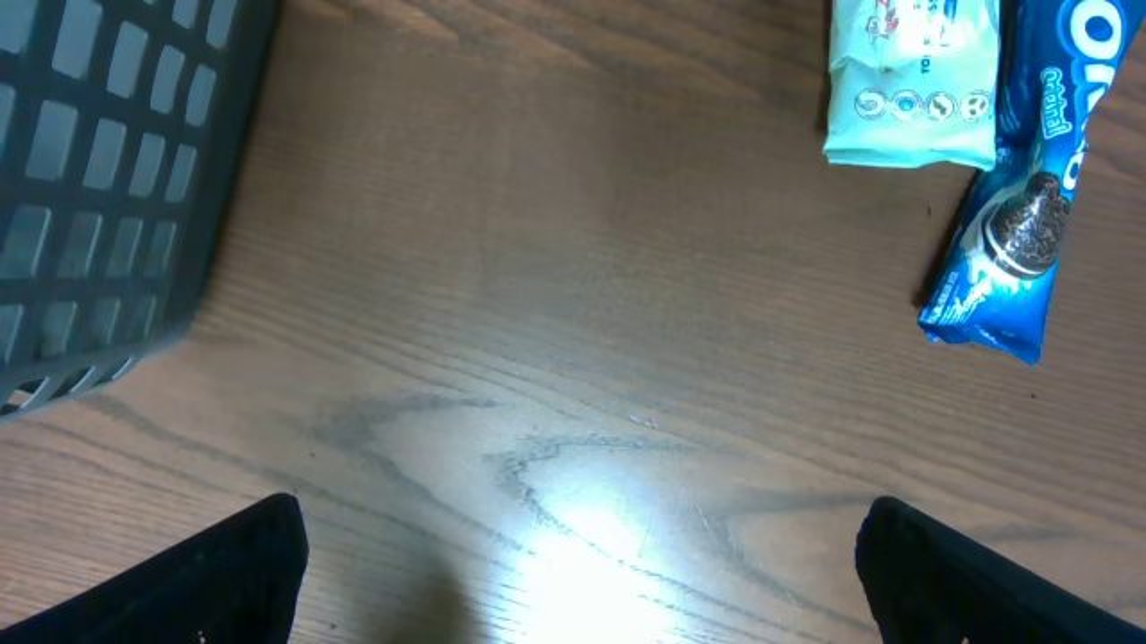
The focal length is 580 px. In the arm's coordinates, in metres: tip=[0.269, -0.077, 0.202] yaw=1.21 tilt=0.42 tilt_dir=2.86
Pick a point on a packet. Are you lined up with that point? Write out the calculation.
Packet: pixel (914, 68)
Spot straight below the gripper: (589, 372)
Error right in the picture ≈ 0.145 m
Error up in the picture ≈ 0.142 m
Picture right, in the arm's axes = (cos(yaw), sin(yaw)) = (cos(1.21), sin(1.21)) = (0.353, 0.936)
Picture up, in the arm's axes = (-sin(yaw), cos(yaw)) = (-0.936, 0.353)
Move = error right × picture right + error up × picture up = 0.145 × (0.353, 0.936) + 0.142 × (-0.936, 0.353) = (-0.082, 0.186) m
Goal = tip + move = (0.269, -0.077) + (-0.082, 0.186) = (0.187, 0.109) m
Length of the move = √((-0.082)² + 0.186²) = 0.203 m
Lined up (within 0.02 m)? 0.203 ≥ 0.02, so no
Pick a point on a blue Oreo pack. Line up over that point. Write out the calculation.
Blue Oreo pack: pixel (1071, 34)
Spot straight below the gripper: (589, 372)
Error right in the picture ≈ 0.204 m
Error up in the picture ≈ 0.152 m
Picture right, in the arm's axes = (cos(yaw), sin(yaw)) = (cos(1.21), sin(1.21)) = (0.353, 0.936)
Picture up, in the arm's axes = (-sin(yaw), cos(yaw)) = (-0.936, 0.353)
Move = error right × picture right + error up × picture up = 0.204 × (0.353, 0.936) + 0.152 × (-0.936, 0.353) = (-0.070, 0.245) m
Goal = tip + move = (0.269, -0.077) + (-0.070, 0.245) = (0.199, 0.168) m
Length of the move = √((-0.070)² + 0.245²) = 0.255 m
Lined up to begin with (within 0.02 m)? 0.255 ≥ 0.02, so no
